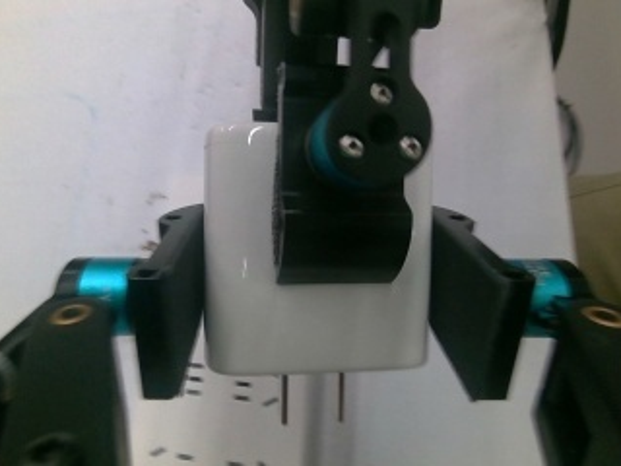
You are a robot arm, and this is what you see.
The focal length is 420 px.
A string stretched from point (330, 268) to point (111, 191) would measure 238 millimetres.
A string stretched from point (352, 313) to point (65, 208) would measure 260 millimetres.
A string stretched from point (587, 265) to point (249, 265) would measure 342 millimetres.
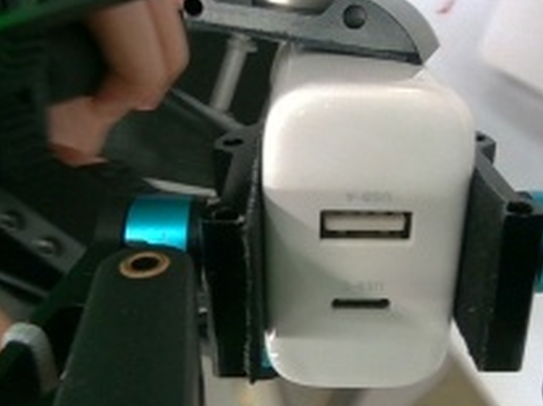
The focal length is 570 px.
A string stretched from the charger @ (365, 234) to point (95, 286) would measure 42 millimetres.
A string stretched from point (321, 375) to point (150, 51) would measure 105 millimetres.
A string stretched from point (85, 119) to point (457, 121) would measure 117 millimetres.
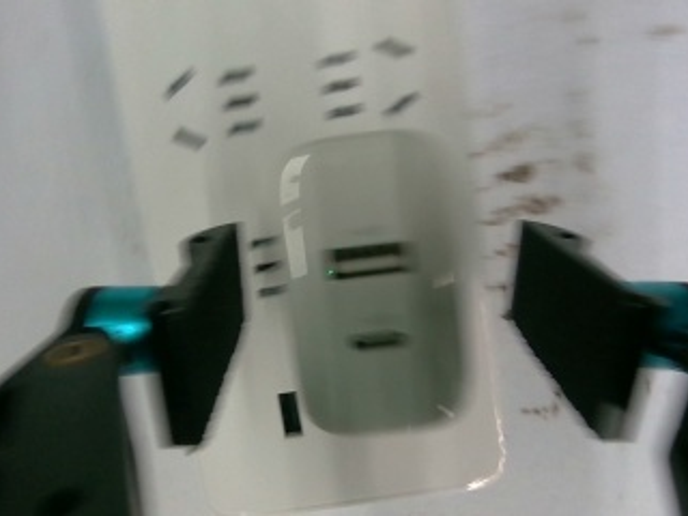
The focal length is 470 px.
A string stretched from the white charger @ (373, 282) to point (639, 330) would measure 63 millimetres.
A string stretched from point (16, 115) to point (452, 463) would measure 167 millimetres.
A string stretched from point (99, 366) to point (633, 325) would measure 77 millimetres.
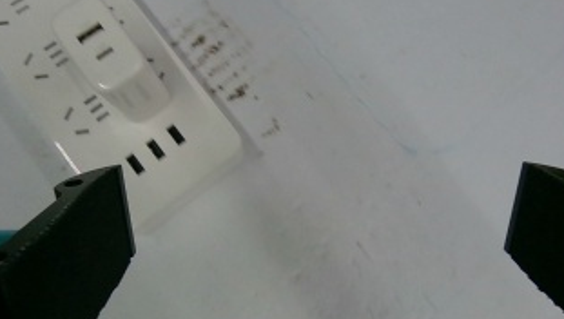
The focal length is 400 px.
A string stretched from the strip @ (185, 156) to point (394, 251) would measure 141 millimetres.
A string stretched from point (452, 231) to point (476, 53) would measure 128 millimetres.
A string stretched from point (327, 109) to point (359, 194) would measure 61 millimetres.
